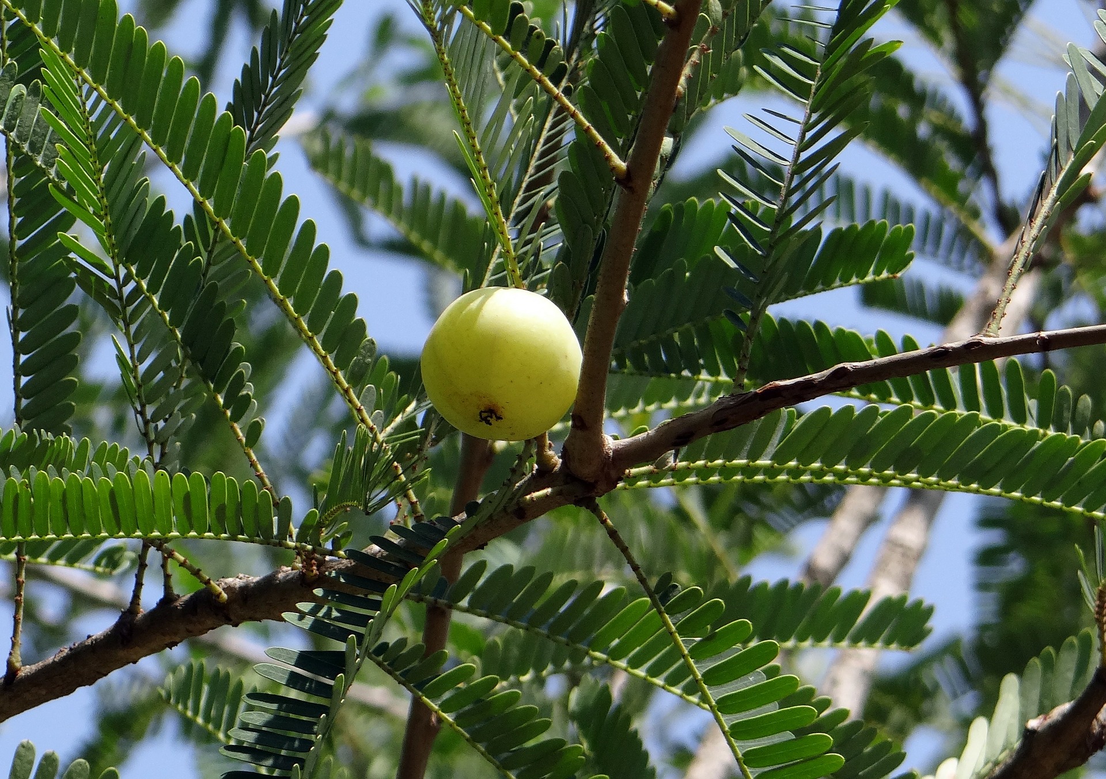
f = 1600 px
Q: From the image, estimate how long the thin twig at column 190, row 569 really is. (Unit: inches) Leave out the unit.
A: 0.8
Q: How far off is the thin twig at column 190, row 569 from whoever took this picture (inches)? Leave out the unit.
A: 12.8
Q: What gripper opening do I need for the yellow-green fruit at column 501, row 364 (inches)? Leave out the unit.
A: 1.1
